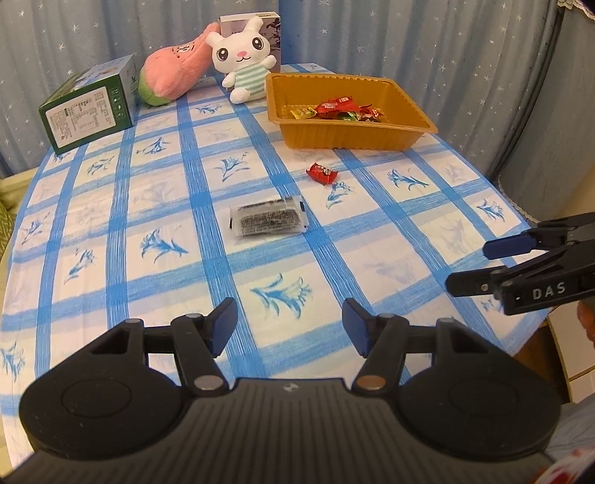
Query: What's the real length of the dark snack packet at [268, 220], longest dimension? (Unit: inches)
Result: 3.4 inches.
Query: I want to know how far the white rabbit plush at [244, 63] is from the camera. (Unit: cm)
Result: Roughly 48.2 centimetres from the viewpoint.
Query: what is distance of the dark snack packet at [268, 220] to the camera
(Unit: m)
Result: It's 0.308 metres away.
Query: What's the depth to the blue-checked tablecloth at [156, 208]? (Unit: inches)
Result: Around 13.5 inches.
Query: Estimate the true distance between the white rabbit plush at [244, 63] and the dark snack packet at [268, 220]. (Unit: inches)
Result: Looks like 15.1 inches.
